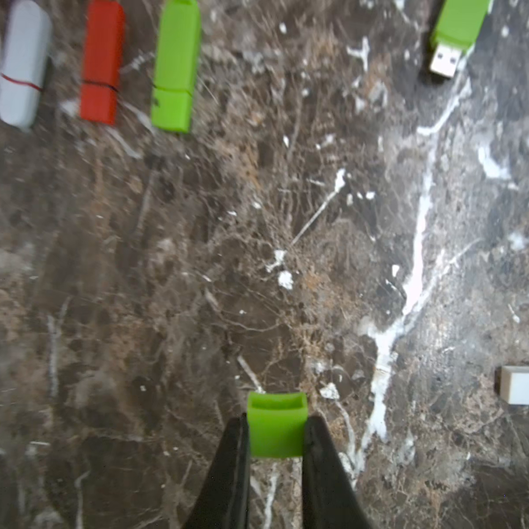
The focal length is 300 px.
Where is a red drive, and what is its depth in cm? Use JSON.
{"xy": [106, 19], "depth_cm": 15.0}
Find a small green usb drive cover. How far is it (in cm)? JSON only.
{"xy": [180, 31], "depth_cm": 14.7}
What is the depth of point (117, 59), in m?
0.156
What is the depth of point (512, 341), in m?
0.154
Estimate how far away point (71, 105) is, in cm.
16.5
